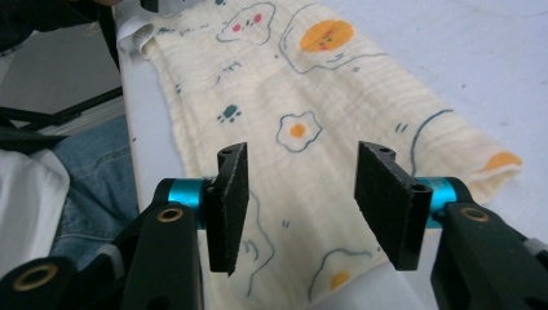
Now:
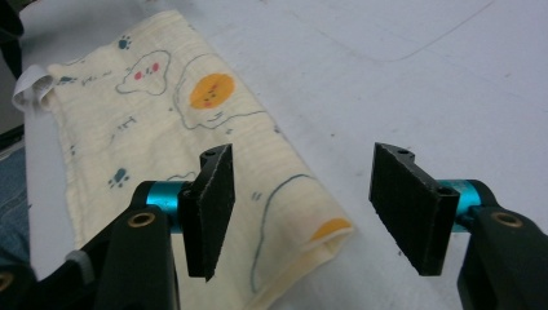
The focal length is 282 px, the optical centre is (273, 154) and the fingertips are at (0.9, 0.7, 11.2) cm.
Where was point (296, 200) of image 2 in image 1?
[453, 132]
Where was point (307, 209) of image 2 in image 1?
[468, 140]
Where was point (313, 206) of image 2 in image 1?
[473, 138]
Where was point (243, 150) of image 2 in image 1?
[376, 86]
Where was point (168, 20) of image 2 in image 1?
out of view
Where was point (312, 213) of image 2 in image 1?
[474, 145]
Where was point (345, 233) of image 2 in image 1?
[514, 169]
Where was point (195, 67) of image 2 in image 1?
[305, 15]
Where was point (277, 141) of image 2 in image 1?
[413, 79]
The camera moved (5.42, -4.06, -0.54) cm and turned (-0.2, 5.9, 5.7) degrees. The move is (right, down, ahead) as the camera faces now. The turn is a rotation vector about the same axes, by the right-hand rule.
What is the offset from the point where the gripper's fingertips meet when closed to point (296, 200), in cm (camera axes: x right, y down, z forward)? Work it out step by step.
In image 1: (453, 132)
Lens distortion: small
With the camera's turn undone = (453, 132) rotated by (0.2, -5.9, -5.7) degrees = (412, 117)
Parallax in x = 412 - 296 = 116 px
Pixels from centre = 412 - 273 = 139 px
Depth = (focal length * move right - pixels from centre * move ahead) / parallax = (282 * 5.42 - 139 * (-0.54)) / 116 = (1528.44 - (-75.06)) / 116 = 1603.5 / 116 = 13.8 cm
Right of the camera = (x - centre x) * depth / focal length = (296 - 273) * 13.8 / 282 = 1.1 cm
Down from the camera = (y - centre y) * depth / focal length = (200 - 154) * 13.8 / 282 = 2.3 cm
Offset = (right, down, depth) - fingertips = (1.1, 2.3, 13.8) - (0.9, 0.7, 11.2) = (0.2, 1.6, 2.6) cm
Between the fingers? no
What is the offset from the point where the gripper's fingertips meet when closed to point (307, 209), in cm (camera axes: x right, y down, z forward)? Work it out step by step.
In image 1: (468, 140)
Lens distortion: small
With the camera's turn undone = (468, 140) rotated by (0.2, -5.9, -5.7) degrees = (426, 123)
Parallax in x = 426 - 307 = 119 px
Pixels from centre = 426 - 273 = 153 px
Depth = (focal length * move right - pixels from centre * move ahead) / parallax = (282 * 5.42 - 153 * (-0.54)) / 119 = (1528.44 - (-82.62)) / 119 = 1611.06 / 119 = 13.5 cm
Right of the camera = (x - centre x) * depth / focal length = (307 - 273) * 13.5 / 282 = 1.6 cm
Down from the camera = (y - centre y) * depth / focal length = (209 - 154) * 13.5 / 282 = 2.6 cm
Offset = (right, down, depth) - fingertips = (1.6, 2.6, 13.5) - (0.9, 0.7, 11.2) = (0.7, 1.9, 2.3) cm
Between the fingers? no
